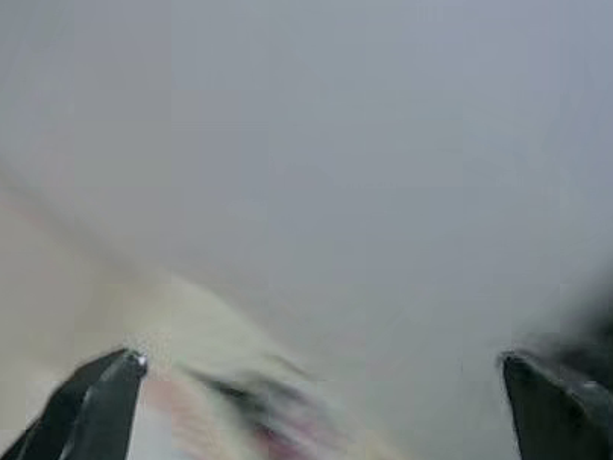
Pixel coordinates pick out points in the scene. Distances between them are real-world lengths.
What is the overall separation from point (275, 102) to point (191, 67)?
126mm

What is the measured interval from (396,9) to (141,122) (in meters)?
0.390

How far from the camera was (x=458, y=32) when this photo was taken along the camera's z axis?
89.9 centimetres

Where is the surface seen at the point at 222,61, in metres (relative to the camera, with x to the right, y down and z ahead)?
(-0.119, -0.234, 0.869)

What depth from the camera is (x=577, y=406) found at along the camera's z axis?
0.289ft

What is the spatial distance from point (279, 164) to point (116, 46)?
28.1 centimetres

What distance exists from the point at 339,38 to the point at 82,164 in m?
0.407

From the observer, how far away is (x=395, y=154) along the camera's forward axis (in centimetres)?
93.4

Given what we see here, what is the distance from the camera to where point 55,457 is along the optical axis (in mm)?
73

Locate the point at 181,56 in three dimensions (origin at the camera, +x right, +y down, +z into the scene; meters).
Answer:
(-0.175, -0.240, 0.861)

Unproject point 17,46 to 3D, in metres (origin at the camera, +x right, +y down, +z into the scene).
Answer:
(-0.399, -0.253, 0.838)

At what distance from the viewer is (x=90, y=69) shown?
33.53 inches

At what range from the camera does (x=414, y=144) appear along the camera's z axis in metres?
0.934

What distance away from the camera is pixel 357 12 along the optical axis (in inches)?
34.49

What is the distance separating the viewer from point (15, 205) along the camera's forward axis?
88.0 cm

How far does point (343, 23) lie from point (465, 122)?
0.755 ft

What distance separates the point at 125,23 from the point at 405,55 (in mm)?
394

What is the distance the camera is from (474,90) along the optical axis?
0.922 m
